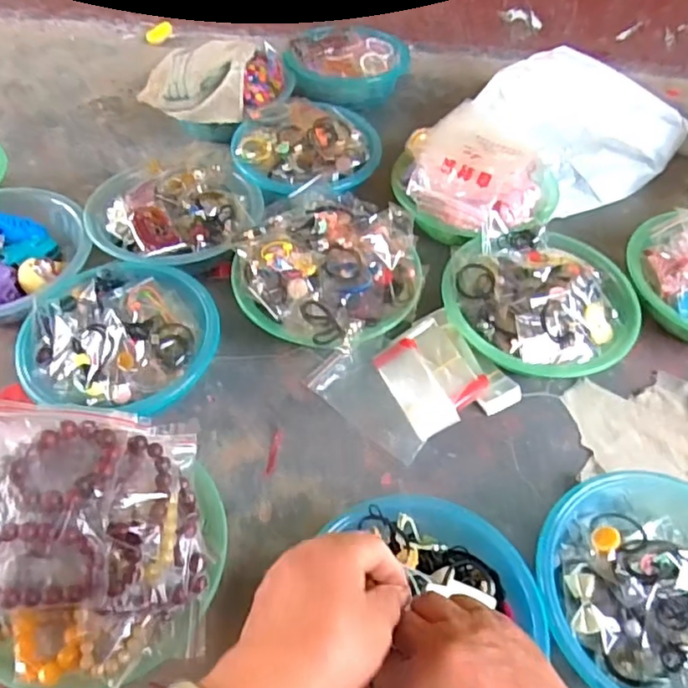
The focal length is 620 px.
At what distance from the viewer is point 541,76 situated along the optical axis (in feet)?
3.336

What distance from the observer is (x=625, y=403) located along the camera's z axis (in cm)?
76.0

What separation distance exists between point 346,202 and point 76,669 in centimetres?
59.8

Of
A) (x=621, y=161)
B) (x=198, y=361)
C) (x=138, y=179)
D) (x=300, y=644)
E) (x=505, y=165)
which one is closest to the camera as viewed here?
(x=300, y=644)

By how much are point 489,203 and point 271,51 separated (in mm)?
531

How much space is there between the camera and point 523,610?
1.841ft

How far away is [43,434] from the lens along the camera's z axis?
0.517 m

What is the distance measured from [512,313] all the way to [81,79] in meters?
0.978

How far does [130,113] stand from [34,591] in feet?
2.962

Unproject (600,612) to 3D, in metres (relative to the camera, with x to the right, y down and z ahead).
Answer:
(0.238, 0.249, 0.572)

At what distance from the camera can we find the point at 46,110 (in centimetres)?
113.4

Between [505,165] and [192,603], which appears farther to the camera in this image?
[505,165]

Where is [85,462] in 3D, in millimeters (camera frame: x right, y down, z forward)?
(-214, 98, 511)

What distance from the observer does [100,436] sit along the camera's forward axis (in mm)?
527

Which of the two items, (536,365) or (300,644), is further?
(536,365)

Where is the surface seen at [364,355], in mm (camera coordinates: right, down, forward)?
(26, 14, 791)

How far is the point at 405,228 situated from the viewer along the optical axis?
78.9 cm

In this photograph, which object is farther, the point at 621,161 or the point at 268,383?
the point at 621,161

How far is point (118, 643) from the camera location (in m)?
0.525

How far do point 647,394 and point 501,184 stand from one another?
322mm

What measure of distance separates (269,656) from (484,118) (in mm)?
851

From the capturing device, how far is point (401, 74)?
3.792 ft

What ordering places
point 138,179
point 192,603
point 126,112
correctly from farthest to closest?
point 126,112 > point 138,179 > point 192,603
